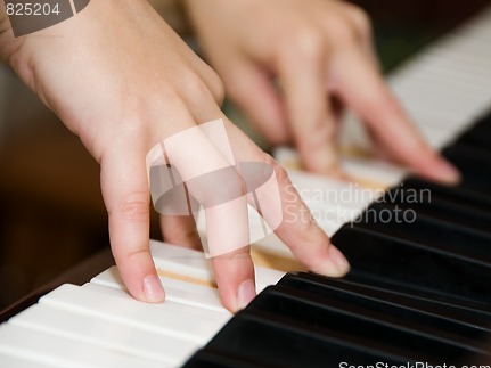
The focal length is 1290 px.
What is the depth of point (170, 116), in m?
0.420
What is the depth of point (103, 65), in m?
0.414
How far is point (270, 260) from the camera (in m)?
0.459
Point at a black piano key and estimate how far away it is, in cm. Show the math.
Location: (371, 326)
Endpoints: (255, 301), (481, 351)
Apparent size = √((481 − 255)² + (351 − 301)²) = 231 px
Actual size ≈ 7.4 cm
Distance = focal length × actual size ÷ apparent size = 1290 × 7.4 ÷ 231 = 41.3 cm
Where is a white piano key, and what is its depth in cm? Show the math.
Location: (105, 334)
Endpoints: (11, 318), (191, 352)
Apparent size = √((191 − 11)² + (352 − 318)²) = 183 px
Actual size ≈ 5.6 cm
Distance = focal length × actual size ÷ apparent size = 1290 × 5.6 ÷ 183 = 39.5 cm
